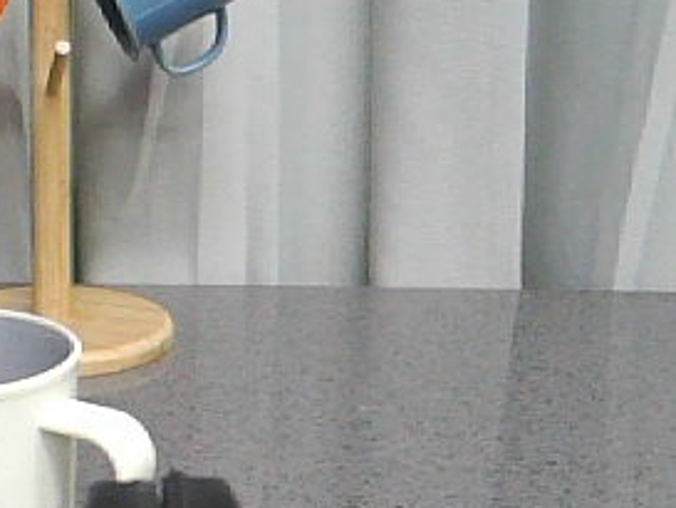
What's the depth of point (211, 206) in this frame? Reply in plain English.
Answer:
Roughly 75 cm.
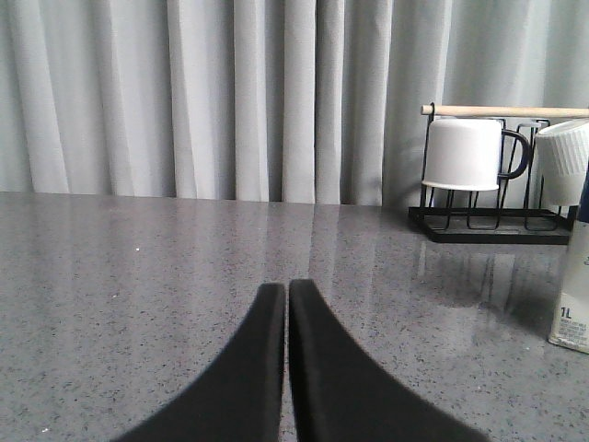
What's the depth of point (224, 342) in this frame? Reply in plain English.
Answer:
Roughly 36 cm.
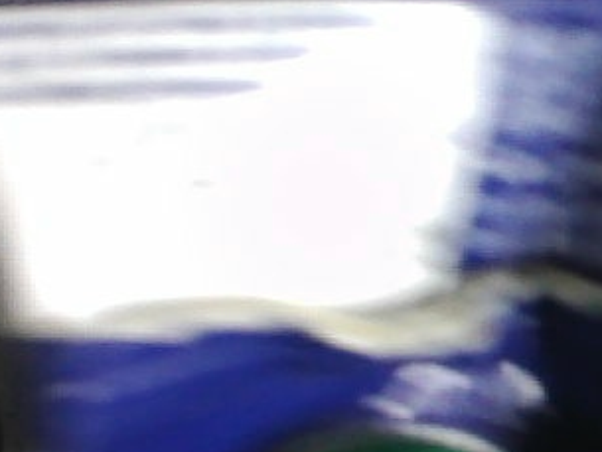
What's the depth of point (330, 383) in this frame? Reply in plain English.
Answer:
Roughly 9 cm.
